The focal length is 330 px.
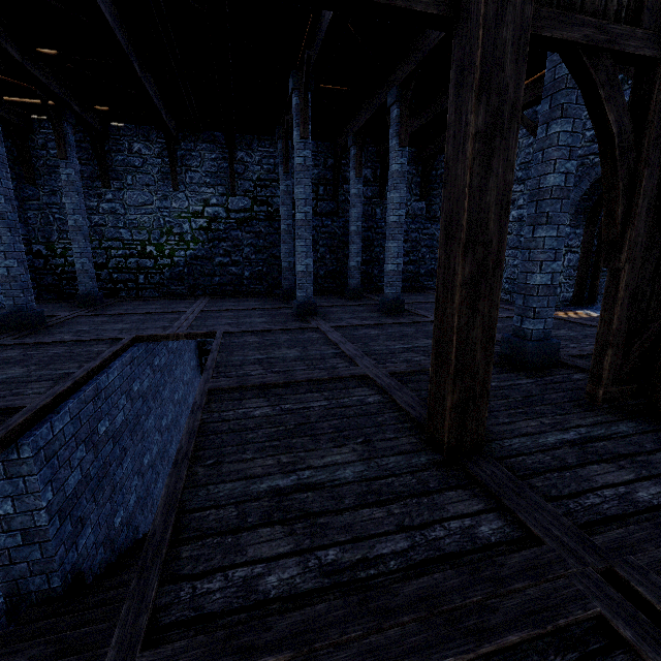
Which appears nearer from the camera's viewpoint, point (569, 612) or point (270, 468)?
point (569, 612)

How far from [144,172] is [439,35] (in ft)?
34.3

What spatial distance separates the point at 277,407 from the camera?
135 inches

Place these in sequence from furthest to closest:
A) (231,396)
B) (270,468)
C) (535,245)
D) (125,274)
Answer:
(125,274) → (535,245) → (231,396) → (270,468)

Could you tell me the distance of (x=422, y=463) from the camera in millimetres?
2508

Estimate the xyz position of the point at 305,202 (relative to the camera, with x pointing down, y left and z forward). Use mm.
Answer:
(-3039, 603, 7875)

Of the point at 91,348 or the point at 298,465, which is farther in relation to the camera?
the point at 91,348

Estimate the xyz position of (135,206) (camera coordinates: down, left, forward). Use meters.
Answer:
(-4.53, 7.09, 12.04)

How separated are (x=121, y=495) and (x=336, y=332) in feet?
14.6

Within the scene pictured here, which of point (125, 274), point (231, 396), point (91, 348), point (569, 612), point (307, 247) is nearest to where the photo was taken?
point (569, 612)

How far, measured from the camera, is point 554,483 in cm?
228

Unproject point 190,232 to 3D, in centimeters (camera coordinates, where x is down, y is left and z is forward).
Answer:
(-374, 537, 1267)

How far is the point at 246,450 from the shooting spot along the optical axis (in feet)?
8.75

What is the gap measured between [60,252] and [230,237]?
5896mm

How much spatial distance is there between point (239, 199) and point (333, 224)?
12.5 feet

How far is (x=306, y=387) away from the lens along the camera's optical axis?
12.9 feet

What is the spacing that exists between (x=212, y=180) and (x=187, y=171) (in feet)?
2.90

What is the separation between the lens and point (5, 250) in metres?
6.63

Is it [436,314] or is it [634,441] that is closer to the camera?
[436,314]

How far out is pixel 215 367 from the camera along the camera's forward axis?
469cm

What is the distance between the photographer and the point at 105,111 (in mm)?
10195

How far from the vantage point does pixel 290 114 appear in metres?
10.1

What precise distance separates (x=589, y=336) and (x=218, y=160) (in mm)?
12760
